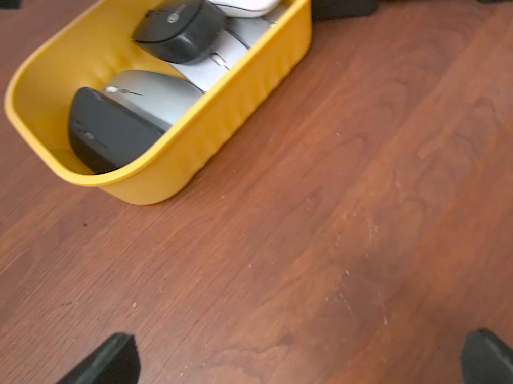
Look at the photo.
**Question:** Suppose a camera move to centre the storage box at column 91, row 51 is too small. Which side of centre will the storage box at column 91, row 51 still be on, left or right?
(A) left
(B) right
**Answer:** A

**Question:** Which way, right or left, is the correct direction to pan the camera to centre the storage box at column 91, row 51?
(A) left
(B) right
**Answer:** A

